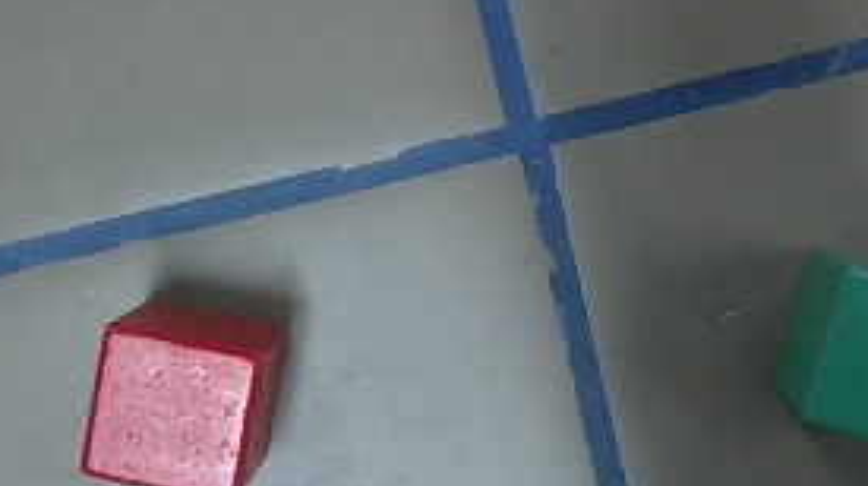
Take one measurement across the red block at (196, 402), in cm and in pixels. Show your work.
Actual span ≈ 5.4 cm
Endpoints: (97, 382), (270, 417)
Apparent span = √((270 − 97)² + (417 − 382)²) = 177 px
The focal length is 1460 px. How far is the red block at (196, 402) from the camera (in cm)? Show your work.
Distance from the camera = focal length × actual span / apparent span = 1460 × 5.4 / 177 = 44.5 cm
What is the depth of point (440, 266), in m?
0.485
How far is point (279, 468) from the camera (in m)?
0.494
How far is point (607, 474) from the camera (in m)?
0.491
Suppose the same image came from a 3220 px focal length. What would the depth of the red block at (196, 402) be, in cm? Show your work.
Distance from the camera = focal length × actual span / apparent span = 3220 × 5.4 / 177 = 98.2 cm
